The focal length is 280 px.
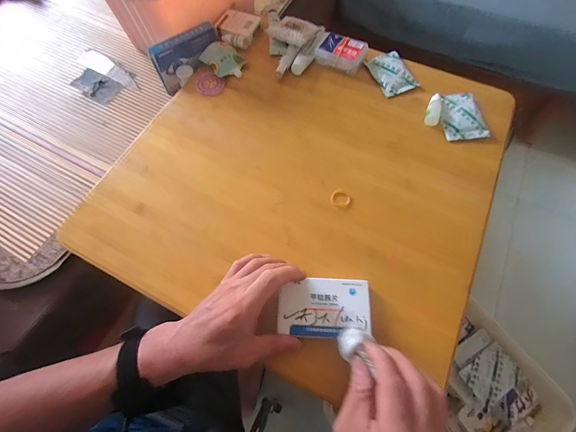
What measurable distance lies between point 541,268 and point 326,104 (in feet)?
3.72

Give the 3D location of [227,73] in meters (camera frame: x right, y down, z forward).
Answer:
(-0.115, -0.272, 0.529)

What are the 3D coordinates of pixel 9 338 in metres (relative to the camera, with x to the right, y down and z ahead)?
(-0.411, 0.182, 0.410)

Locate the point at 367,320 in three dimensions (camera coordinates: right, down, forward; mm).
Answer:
(98, 129, 342)

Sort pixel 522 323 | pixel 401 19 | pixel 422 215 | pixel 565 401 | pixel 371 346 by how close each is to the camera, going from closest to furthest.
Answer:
pixel 371 346 → pixel 422 215 → pixel 565 401 → pixel 401 19 → pixel 522 323

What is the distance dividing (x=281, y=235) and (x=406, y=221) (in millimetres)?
186

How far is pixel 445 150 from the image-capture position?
0.46 m

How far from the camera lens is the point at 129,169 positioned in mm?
450

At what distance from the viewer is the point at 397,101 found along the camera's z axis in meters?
0.50

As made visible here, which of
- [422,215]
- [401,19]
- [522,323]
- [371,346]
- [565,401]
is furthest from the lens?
[522,323]

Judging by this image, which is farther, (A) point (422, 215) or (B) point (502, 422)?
(B) point (502, 422)

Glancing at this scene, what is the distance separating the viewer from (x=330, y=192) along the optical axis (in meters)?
0.43

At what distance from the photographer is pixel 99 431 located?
37.5 centimetres

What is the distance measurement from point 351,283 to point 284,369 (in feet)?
0.44

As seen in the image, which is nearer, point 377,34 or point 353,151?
point 353,151

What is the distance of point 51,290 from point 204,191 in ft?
0.94

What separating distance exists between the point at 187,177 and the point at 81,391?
29.4 centimetres

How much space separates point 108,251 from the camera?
0.41 meters

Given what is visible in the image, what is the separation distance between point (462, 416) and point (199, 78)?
30.97 inches

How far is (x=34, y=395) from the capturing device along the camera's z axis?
268 millimetres

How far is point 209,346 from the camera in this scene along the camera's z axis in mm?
290

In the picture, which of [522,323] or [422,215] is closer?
[422,215]

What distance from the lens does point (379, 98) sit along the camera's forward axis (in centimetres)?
50.6
